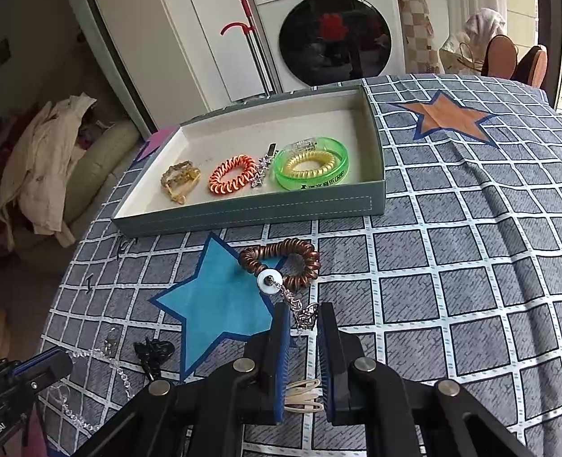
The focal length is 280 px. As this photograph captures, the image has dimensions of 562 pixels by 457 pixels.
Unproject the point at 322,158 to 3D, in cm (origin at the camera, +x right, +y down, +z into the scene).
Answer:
(4.2, -7.2, 27.4)

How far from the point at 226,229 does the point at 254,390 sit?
0.655 feet

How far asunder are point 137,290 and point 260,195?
0.152 metres

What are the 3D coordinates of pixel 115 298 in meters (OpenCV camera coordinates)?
(-0.171, 0.068, 0.241)

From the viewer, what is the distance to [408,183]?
228mm

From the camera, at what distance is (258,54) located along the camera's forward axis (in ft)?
2.977

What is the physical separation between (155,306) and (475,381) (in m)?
0.248

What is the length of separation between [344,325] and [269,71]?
1048 millimetres

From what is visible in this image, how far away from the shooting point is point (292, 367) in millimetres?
155

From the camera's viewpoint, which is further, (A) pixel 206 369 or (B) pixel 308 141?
(B) pixel 308 141

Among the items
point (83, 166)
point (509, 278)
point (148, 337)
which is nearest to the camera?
point (509, 278)

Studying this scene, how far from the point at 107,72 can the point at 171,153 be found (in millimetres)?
911

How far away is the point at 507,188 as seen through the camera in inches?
7.37

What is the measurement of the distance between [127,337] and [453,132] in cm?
40.1

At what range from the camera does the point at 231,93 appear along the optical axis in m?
1.251

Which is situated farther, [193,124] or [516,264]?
[193,124]

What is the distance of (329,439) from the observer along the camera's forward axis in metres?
0.118

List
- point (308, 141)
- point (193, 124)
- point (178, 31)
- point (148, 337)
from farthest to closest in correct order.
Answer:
1. point (178, 31)
2. point (193, 124)
3. point (308, 141)
4. point (148, 337)

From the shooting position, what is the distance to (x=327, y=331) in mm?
91

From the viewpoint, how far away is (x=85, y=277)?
0.949 ft

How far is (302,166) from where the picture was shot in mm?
282

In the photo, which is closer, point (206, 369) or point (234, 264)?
point (206, 369)

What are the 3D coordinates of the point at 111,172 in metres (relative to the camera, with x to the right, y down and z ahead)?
(-0.644, -0.217, 0.894)
